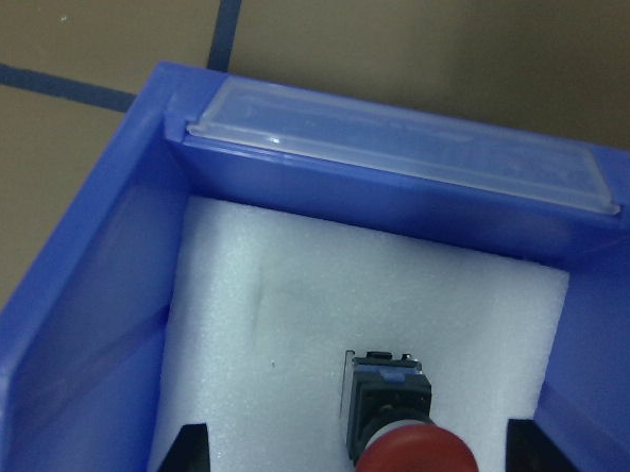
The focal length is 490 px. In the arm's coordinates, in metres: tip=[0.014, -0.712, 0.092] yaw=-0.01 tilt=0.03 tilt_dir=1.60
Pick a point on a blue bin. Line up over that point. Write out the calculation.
Blue bin: pixel (68, 360)
Going straight down, the gripper lands at: (353, 433)
Offset right in the picture ≈ -0.083 m
Offset up in the picture ≈ 0.030 m
Picture right, in the arm's axes = (cos(yaw), sin(yaw)) = (cos(-0.01), sin(-0.01)) = (1.000, -0.010)
Picture up, in the arm's axes = (-sin(yaw), cos(yaw)) = (0.010, 1.000)
Move = offset right * picture right + offset up * picture up = -0.083 * (1.000, -0.010) + 0.030 * (0.010, 1.000) = (-0.083, 0.031) m
New position = tip + move = (0.014, -0.712) + (-0.083, 0.031) = (-0.069, -0.681) m
Length of the move = sqrt((-0.083)^2 + 0.031^2) = 0.089 m
Already lined up (within 0.02 m)? 0.089 >= 0.02, so no
